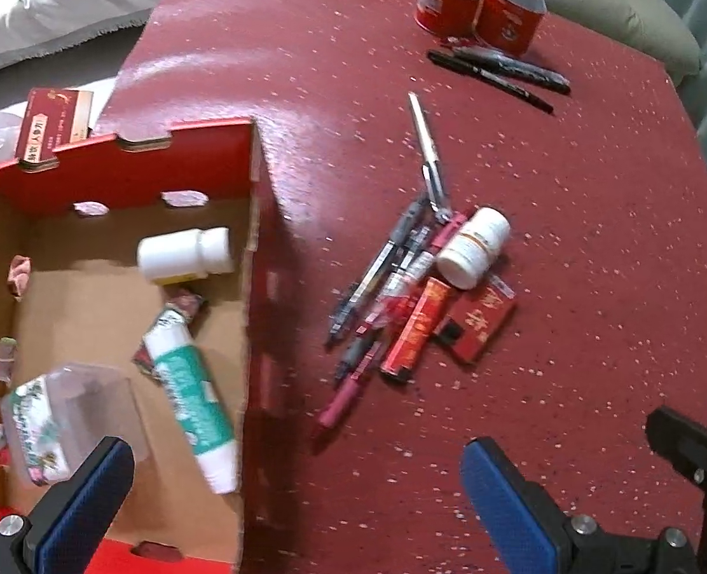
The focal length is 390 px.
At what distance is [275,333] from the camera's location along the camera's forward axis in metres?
0.27

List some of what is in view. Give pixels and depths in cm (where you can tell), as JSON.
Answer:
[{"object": "red table", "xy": [592, 276], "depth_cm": 29.3}, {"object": "clear plastic container", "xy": [65, 423]}, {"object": "red packet", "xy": [482, 318], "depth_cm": 26.6}, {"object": "white bottle", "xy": [473, 246], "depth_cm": 25.7}, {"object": "red tube", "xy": [412, 334], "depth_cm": 25.9}, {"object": "red-edged cardboard box", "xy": [256, 290]}]

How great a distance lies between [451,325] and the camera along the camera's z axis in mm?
263

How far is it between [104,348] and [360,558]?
245mm

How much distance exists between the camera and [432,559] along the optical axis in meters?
0.23

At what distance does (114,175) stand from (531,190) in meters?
0.33

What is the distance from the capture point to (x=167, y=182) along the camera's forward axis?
25.8 centimetres

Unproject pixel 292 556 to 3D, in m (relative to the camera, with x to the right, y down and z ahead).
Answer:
(-0.037, 0.185, 0.221)

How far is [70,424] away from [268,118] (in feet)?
0.94

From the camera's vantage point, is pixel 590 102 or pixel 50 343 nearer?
pixel 50 343

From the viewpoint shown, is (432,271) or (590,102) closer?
(432,271)

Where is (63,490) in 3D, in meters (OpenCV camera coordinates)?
(-0.067, 0.047, 0.064)

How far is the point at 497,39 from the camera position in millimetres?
349

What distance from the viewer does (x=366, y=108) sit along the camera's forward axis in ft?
1.07

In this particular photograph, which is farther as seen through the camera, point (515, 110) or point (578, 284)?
point (515, 110)

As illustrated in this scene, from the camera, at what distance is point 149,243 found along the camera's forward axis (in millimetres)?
239

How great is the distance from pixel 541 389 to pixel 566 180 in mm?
192

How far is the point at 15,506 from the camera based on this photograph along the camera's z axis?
20.1 cm
